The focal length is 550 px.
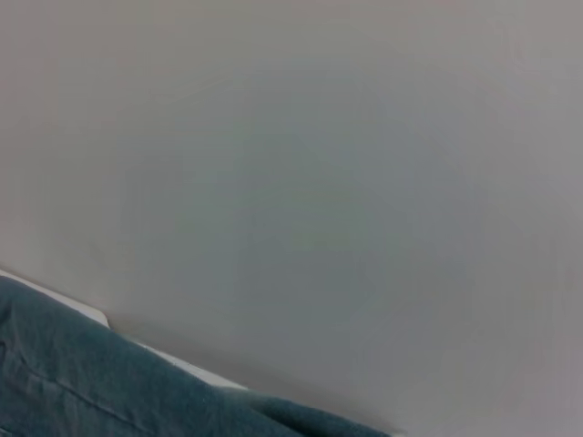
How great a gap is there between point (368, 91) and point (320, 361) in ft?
0.83

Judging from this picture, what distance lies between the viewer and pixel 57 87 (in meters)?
0.61

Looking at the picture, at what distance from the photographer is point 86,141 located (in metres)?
0.61

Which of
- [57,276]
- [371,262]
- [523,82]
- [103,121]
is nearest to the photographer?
[523,82]

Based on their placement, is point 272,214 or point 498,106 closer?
point 498,106

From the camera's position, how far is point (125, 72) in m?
0.55

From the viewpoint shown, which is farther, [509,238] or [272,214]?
[272,214]

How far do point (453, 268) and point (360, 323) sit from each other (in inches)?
4.03

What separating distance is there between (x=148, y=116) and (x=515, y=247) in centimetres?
35.7

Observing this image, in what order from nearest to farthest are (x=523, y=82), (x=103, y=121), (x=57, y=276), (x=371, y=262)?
(x=523, y=82) → (x=371, y=262) → (x=103, y=121) → (x=57, y=276)

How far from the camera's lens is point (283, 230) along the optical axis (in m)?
0.49

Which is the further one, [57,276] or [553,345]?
[57,276]

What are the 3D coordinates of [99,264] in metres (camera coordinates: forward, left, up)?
(0.658, 0.235, -0.053)

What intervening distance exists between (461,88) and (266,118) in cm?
16.5

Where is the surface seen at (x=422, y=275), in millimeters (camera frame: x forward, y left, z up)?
(432, -97, -44)

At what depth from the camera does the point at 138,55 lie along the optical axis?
1.739 feet

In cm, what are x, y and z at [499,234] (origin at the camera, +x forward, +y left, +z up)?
(39.2, -14.2, -1.0)

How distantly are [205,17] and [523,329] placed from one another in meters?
0.36

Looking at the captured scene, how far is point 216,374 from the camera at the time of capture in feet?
1.87

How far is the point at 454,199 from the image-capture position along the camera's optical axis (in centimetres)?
40.2

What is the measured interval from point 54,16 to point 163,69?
162 mm

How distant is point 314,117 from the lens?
1.457 feet

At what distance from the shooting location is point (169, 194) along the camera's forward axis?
0.56 meters
